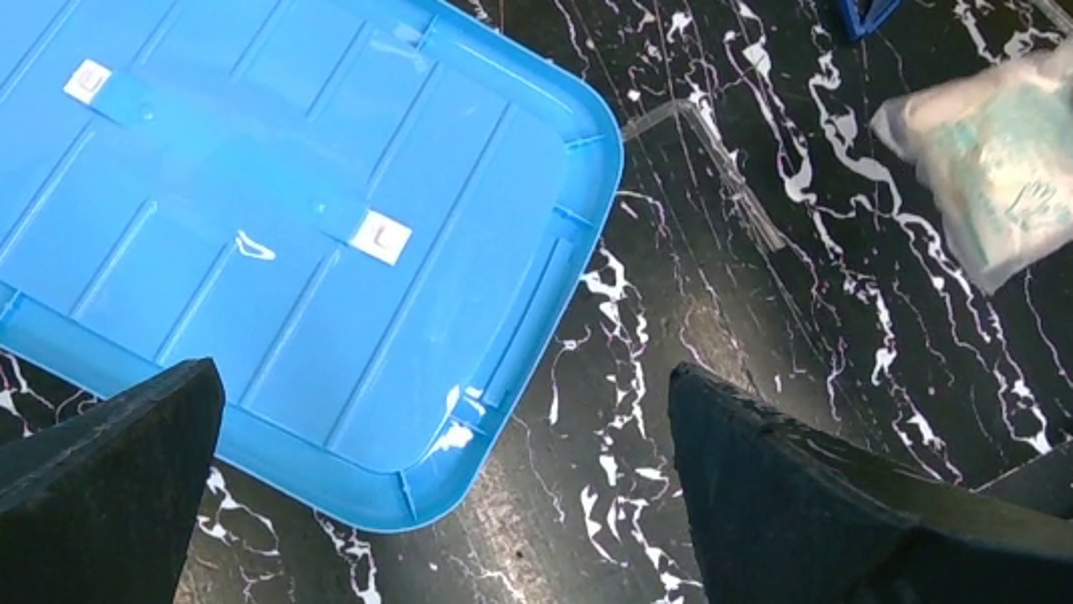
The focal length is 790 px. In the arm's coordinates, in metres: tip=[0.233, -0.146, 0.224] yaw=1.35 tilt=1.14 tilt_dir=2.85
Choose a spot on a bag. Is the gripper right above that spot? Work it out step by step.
Bag: at (1007, 172)
Going straight down, the gripper lands at: (371, 442)
Offset right in the picture ≈ 0.256 m
Offset up in the picture ≈ 0.111 m
Picture right, in the arm's axes = (cos(yaw), sin(yaw)) = (cos(1.35), sin(1.35)) = (0.219, 0.976)
Picture up, in the arm's axes = (-sin(yaw), cos(yaw)) = (-0.976, 0.219)
Move = offset right · picture right + offset up · picture up = 0.256 · (0.219, 0.976) + 0.111 · (-0.976, 0.219) = (-0.052, 0.274) m
Goal = tip + move = (0.233, -0.146) + (-0.052, 0.274) = (0.181, 0.128) m
Length of the move = √((-0.052)² + 0.274²) = 0.279 m
Lined up (within 0.02 m)? 0.279 ≥ 0.02, so no
